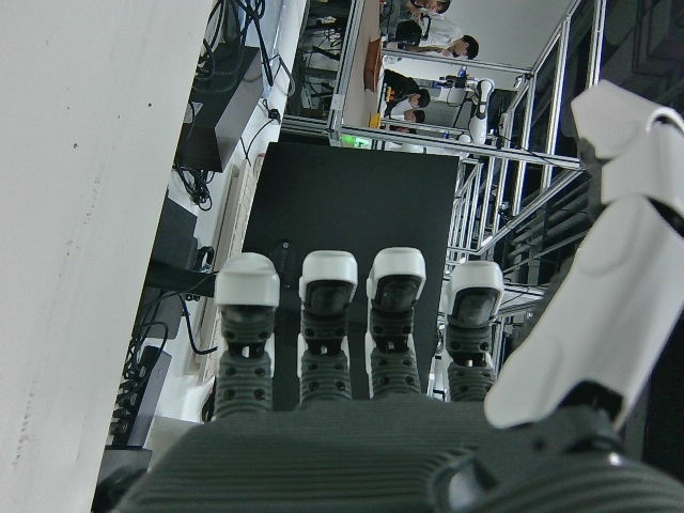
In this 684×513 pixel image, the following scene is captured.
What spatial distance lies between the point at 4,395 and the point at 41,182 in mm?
153

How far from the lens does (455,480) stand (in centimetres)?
9.6

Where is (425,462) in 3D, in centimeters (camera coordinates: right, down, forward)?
(1.7, 4.1, 10.0)

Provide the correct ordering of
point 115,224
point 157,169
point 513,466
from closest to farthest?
point 513,466
point 115,224
point 157,169

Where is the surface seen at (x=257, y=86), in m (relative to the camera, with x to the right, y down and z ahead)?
(-0.139, -0.280, 0.797)

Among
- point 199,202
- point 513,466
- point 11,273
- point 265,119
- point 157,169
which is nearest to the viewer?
point 513,466

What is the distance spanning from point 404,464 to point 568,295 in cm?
5.0

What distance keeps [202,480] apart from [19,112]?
320 millimetres

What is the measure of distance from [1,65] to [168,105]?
0.703ft

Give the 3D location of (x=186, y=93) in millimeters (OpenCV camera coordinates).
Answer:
(-174, -185, 548)

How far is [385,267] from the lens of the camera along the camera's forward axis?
192 mm

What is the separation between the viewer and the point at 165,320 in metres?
0.73

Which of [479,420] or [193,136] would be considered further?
[193,136]

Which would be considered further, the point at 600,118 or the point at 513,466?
the point at 600,118

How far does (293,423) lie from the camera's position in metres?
0.11

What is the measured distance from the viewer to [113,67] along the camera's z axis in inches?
16.21

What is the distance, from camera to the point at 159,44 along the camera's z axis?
1.564ft

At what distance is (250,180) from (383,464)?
3.111 feet

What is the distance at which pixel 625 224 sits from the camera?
106 mm

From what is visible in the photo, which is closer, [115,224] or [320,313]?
[320,313]

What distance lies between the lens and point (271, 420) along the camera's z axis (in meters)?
0.12

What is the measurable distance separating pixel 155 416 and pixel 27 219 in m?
0.54

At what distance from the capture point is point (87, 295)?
0.42 meters
